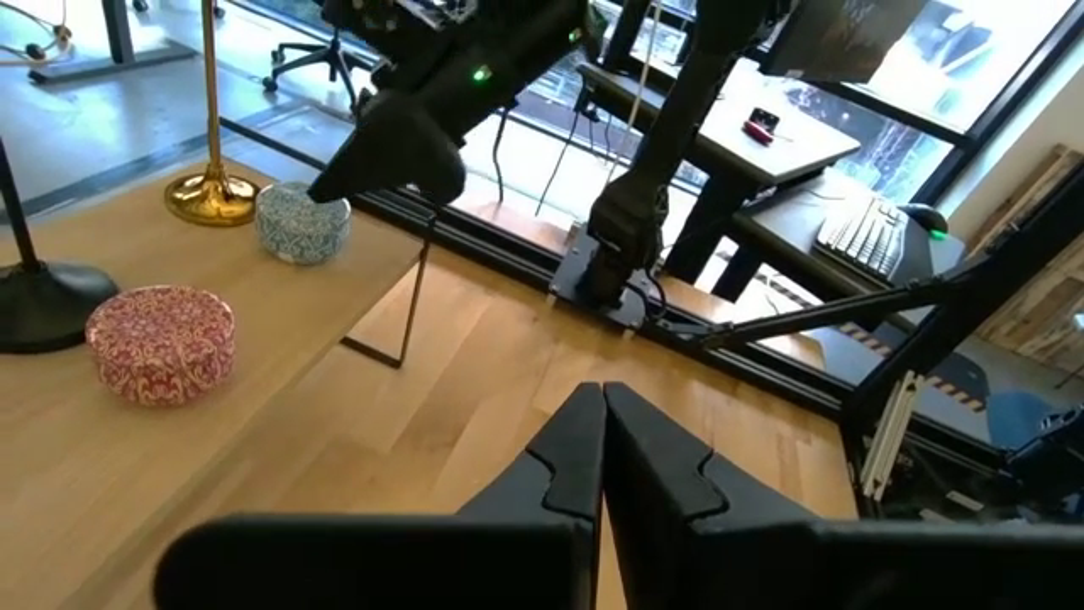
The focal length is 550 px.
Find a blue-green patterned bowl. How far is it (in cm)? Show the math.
Pixel: (302, 227)
Edge pixels: (256, 222), (349, 222)
Size in pixels = 349 − 256 = 93 px
Physical size ≈ 6.1 cm
Depth = focal length × physical size ÷ size in pixels = 550 × 6.1 ÷ 93 = 36.1 cm
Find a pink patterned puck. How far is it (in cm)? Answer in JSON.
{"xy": [160, 329], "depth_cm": 26.6}
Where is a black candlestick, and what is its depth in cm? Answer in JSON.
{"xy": [55, 293], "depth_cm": 28.4}
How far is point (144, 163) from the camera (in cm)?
194.9
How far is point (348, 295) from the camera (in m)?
0.38
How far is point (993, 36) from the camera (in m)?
2.71
